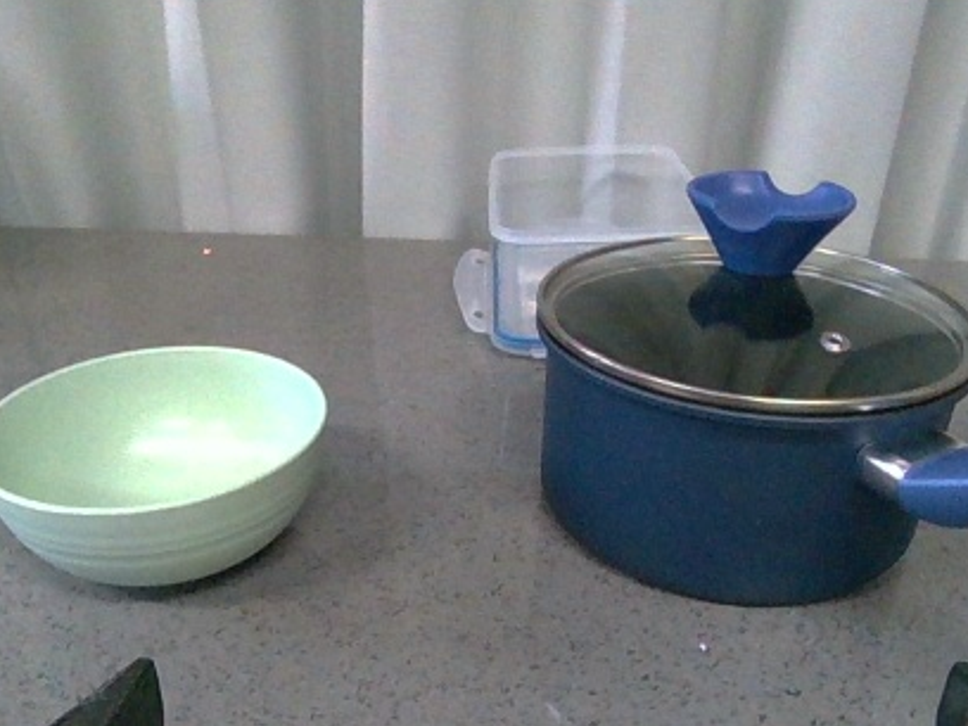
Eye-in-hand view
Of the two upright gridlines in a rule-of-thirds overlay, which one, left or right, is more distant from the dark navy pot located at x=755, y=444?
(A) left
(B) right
A
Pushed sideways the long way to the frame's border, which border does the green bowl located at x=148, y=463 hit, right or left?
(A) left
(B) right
B
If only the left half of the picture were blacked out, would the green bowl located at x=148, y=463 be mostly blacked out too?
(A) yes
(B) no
A
